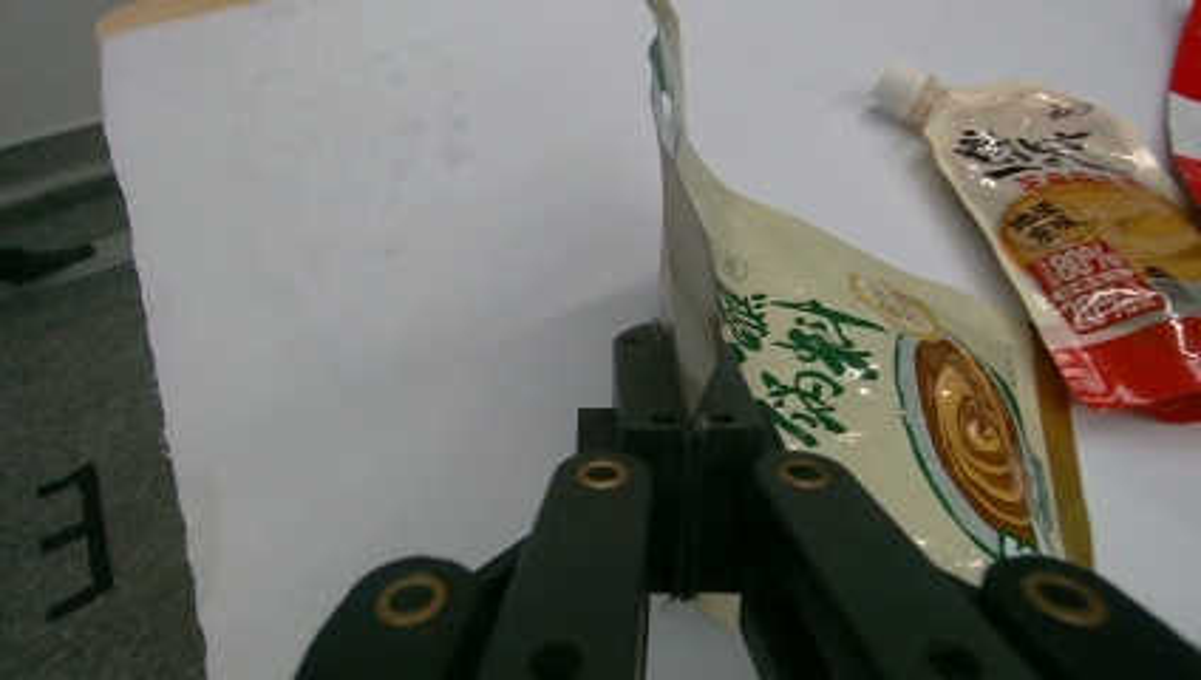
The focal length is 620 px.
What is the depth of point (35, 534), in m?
0.800
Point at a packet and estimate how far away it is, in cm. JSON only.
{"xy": [1069, 194], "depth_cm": 21.1}
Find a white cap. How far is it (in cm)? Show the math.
Pixel: (907, 86)
Edge pixels: (883, 77), (928, 105)
Size in pixels = sqrt((928 - 883)**2 + (105 - 77)**2) = 53 px
Actual size ~ 2.2 cm
Depth = focal length * actual size / size in pixels = 620 * 2.2 / 53 = 25.7 cm
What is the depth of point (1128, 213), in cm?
20.3
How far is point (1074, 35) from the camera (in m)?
0.307
